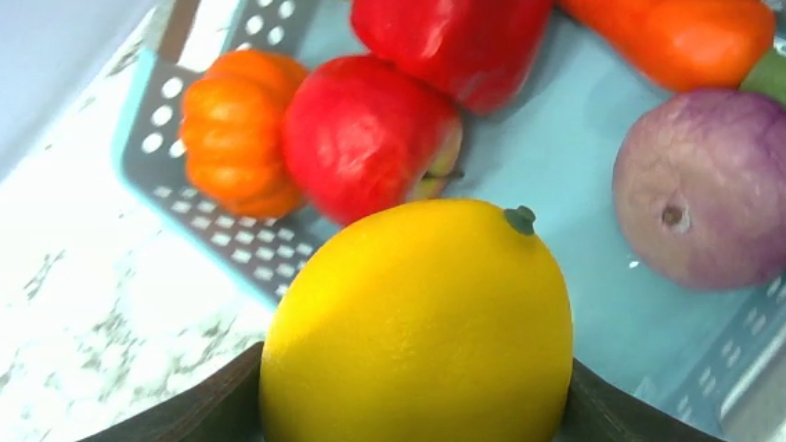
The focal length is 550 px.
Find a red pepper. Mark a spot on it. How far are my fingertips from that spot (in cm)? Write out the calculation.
Where the fingertips would meet: pixel (409, 354), depth: about 14.9 cm
Red pepper: pixel (457, 15), depth: about 20.2 cm
Forward = object depth - fingertip depth = 20.2 - 14.9 = 5.3 cm
Right of the fingertips: about 1.6 cm
Down from the fingertips: about -11.9 cm
Total distance = sqrt(forward^2 + right^2 + down^2) = sqrt(5.3^2 + 1.6^2 + (-11.9)^2) = 13.1 cm
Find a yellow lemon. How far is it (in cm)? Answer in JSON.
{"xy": [417, 362], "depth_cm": 9.5}
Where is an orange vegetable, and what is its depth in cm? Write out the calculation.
Pixel: (235, 105)
Edge pixels: (241, 215), (244, 50)
Span in the image = sqrt((244 - 241)^2 + (215 - 50)^2) = 165 px
True span: about 7.8 cm
Depth = focal length * true span / span in the image = 550 * 7.8 / 165 = 26.0 cm
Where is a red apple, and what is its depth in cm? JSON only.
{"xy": [370, 135], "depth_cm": 21.7}
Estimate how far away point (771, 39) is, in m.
0.20
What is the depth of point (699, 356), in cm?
24.0
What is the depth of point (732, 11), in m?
0.19
